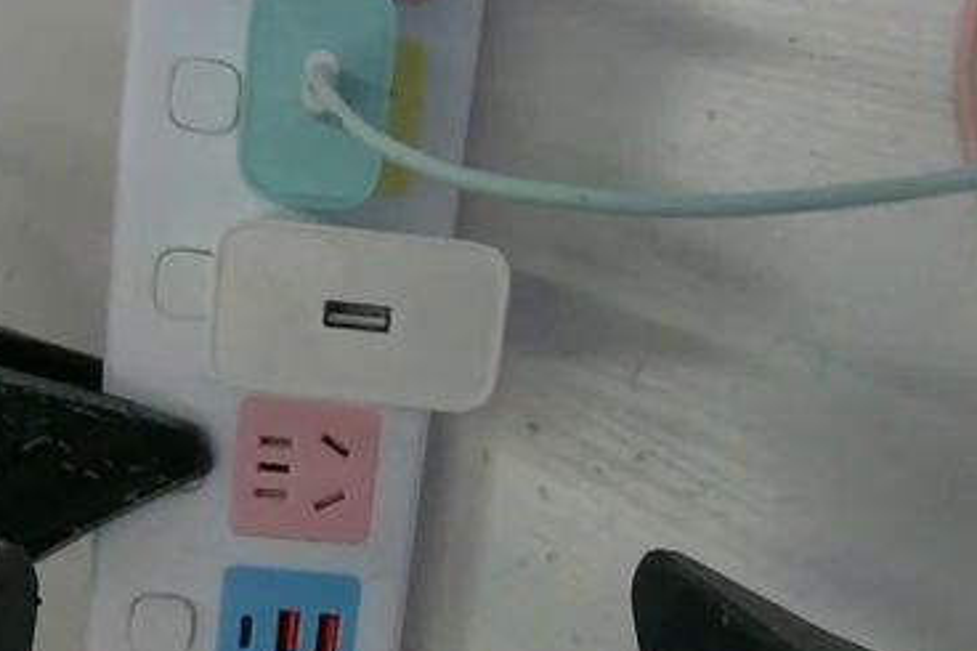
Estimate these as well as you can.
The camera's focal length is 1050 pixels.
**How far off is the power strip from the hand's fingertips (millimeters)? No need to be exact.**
105 millimetres

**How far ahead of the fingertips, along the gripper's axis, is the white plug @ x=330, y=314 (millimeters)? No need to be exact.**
54 millimetres

